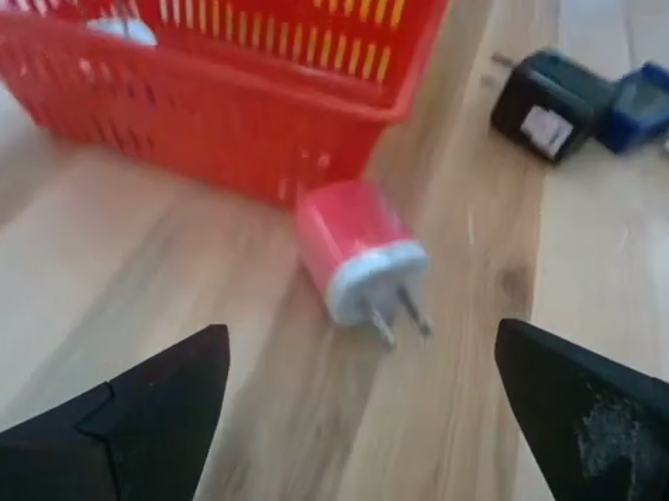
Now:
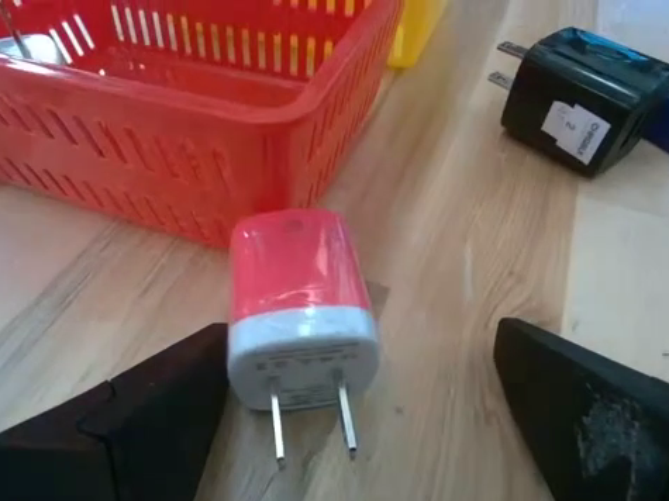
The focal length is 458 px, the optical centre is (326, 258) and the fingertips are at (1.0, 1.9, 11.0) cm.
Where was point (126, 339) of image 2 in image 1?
[221, 282]
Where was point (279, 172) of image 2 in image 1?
[364, 153]
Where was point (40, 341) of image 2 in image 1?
[148, 286]
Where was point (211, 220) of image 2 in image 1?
[294, 185]
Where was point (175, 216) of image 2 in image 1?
[260, 180]
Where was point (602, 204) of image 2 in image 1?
[562, 186]
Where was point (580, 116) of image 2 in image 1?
[552, 118]
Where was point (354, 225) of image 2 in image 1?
[386, 192]
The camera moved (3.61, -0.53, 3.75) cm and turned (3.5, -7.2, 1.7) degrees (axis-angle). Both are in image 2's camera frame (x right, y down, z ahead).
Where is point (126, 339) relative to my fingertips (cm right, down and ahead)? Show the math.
Match in image 1: (221, 282)
Lens distortion: small
Without the rotation = (221, 282) rotated by (-3.5, 7.2, -1.7) degrees = (281, 312)
Parallax in x = 281 - 126 = 155 px
Pixels from centre = 281 - 326 = -45 px
Depth = (focal length * move right - pixels from centre * move ahead) / parallax = (458 * 3.61 - (-45) * 3.75) / 155 = (1653.38 - (-168.75)) / 155 = 1822.13 / 155 = 11.8 cm
Right of the camera = (x - centre x) * depth / focal length = (126 - 326) * 11.8 / 458 = -5.2 cm
Down from the camera = (y - centre y) * depth / focal length = (339 - 258) * 11.8 / 458 = 2.1 cm
From the fingertips = (right, down, depth) - fingertips = (-5.2, 2.1, 11.8) - (1.0, 1.9, 11.0) = (-6.2, 0.2, 0.8) cm
Between the fingers? no
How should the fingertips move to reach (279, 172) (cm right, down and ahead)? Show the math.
Match in image 1: (364, 153)
Lens distortion: small
Without the rotation = (364, 153) rotated by (-3.5, 7.2, -1.7) degrees = (419, 179)
Parallax in x = 419 - 279 = 140 px
Pixels from centre = 419 - 326 = 93 px
Depth = (focal length * move right - pixels from centre * move ahead) / parallax = (458 * 3.61 - 93 * 3.75) / 140 = (1653.38 - 348.75) / 140 = 1304.63 / 140 = 9.3 cm
Right of the camera = (x - centre x) * depth / focal length = (279 - 326) * 9.3 / 458 = -1.0 cm
Down from the camera = (y - centre y) * depth / focal length = (172 - 258) * 9.3 / 458 = -1.7 cm
From the fingertips = (right, down, depth) - fingertips = (-1.0, -1.7, 9.3) - (1.0, 1.9, 11.0) = (-2.0, -3.6, -1.7) cm
Between the fingers? no
